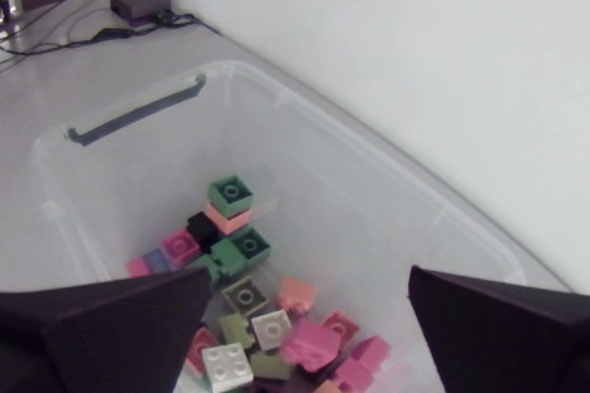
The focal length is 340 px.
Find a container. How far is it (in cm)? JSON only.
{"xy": [359, 218], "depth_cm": 24.1}
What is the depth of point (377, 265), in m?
0.249
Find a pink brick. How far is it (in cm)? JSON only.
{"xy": [313, 341], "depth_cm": 20.8}
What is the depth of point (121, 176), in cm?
25.1
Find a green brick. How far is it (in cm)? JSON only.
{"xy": [230, 195], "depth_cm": 31.3}
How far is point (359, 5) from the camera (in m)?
0.452
